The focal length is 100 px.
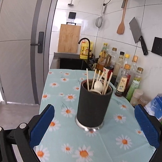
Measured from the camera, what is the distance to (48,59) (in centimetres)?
128.2

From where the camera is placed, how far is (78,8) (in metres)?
1.016

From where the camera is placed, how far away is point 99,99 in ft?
0.931

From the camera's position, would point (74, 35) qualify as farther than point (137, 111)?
Yes

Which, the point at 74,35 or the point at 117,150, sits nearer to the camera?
the point at 117,150

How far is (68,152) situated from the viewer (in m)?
0.254

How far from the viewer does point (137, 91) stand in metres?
0.462

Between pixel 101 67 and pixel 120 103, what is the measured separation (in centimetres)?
40.0

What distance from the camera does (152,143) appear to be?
0.187 feet

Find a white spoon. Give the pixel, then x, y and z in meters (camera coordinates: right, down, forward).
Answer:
[98, 86], at (0.061, 0.018, 0.345)

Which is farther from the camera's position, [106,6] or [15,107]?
[15,107]

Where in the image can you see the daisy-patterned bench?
[94,147]

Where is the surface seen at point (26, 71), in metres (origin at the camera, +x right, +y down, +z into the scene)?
(-0.797, -0.132, 1.304)

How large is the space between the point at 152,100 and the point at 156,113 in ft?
0.229

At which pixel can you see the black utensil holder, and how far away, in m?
(93, 104), 0.293 m

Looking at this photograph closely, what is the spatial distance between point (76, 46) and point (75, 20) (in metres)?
0.344

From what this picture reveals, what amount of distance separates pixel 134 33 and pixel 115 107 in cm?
48.8

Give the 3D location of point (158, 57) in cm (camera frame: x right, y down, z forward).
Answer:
(38.5, -11.7, 38.2)

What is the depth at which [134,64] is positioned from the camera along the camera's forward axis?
20.38 inches

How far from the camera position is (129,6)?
0.553 m
